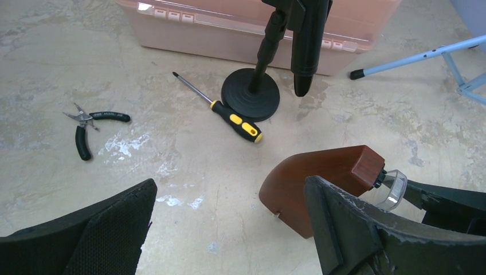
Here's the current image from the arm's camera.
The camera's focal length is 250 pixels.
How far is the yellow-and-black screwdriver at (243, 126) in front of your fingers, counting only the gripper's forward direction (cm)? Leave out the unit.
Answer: 21.0
